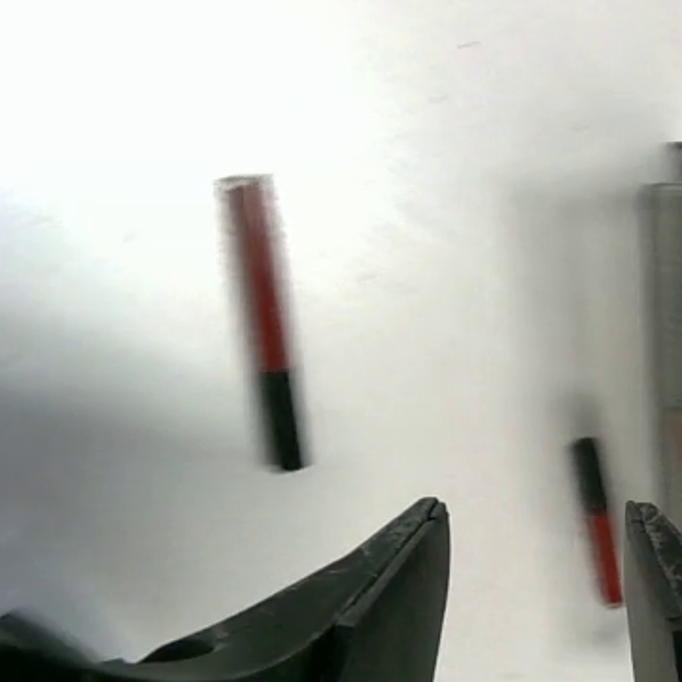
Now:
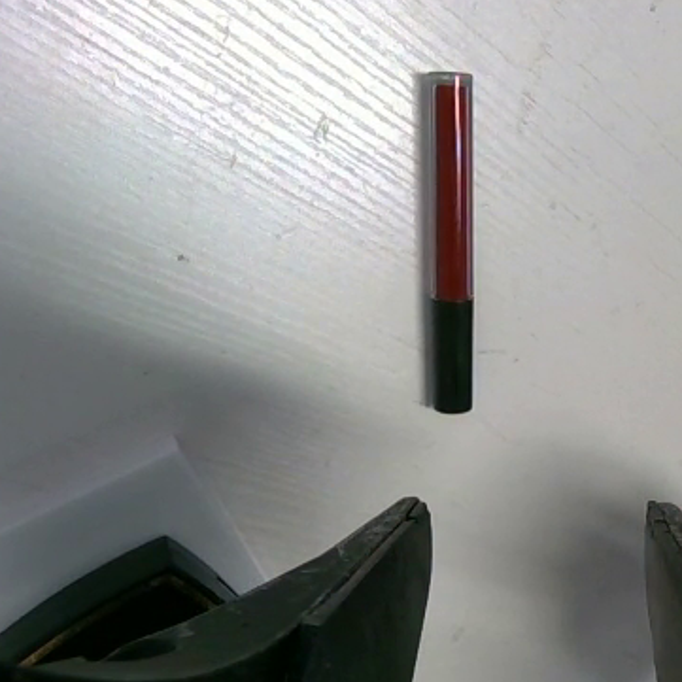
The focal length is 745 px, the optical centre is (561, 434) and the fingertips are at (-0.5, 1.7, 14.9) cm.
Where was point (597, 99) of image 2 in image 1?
[394, 180]
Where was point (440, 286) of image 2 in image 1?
[264, 360]
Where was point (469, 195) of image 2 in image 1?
[279, 280]
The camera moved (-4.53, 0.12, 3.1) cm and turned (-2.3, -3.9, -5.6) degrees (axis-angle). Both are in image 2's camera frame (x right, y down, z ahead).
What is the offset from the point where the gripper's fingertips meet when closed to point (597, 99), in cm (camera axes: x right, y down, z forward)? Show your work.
Same point in image 1: (394, 180)
Lens distortion: small
Corrected for the turn = (394, 180) rotated by (2.3, 3.9, 5.6) degrees = (471, 137)
Shift in x = 471 − 597 = -126 px
Pixels from centre = 471 − 561 = -90 px
Depth = (focal length × move right − pixels from centre × move ahead) / shift = (745 × (-4.53) − (-90) × 3.1) / (-126) = (-3374.85 − (-279)) / (-126) = -3095.85 / (-126) = 24.6 cm
Right of the camera = (x − centre x) × depth / focal length = (597 − 561) × 24.6 / 745 = 1.2 cm
Down from the camera = (y − centre y) × depth / focal length = (99 − 434) × 24.6 / 745 = -11.1 cm
From the fingertips = (right, down, depth) − fingertips = (1.2, -11.1, 24.6) − (-0.5, 1.7, 14.9) = (1.7, -12.8, 9.7) cm
Between the fingers? no
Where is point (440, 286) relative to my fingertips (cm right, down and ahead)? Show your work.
Same point in image 1: (264, 360)
Lens distortion: small
Corrected for the turn = (264, 360) rotated by (2.3, 3.9, 5.6) degrees = (330, 306)
Shift in x = 330 − 440 = -110 px
Pixels from centre = 330 − 561 = -231 px
Depth = (focal length × move right − pixels from centre × move ahead) / shift = (745 × (-4.53) − (-231) × 3.1) / (-110) = (-3374.85 − (-716.1)) / (-110) = -2658.75 / (-110) = 24.2 cm
Right of the camera = (x − centre x) × depth / focal length = (440 − 561) × 24.2 / 745 = -3.9 cm
Down from the camera = (y − centre y) × depth / focal length = (286 − 434) × 24.2 / 745 = -4.8 cm
From the fingertips = (right, down, depth) − fingertips = (-3.9, -4.8, 24.2) − (-0.5, 1.7, 14.9) = (-3.4, -6.5, 9.3) cm
Between the fingers? no
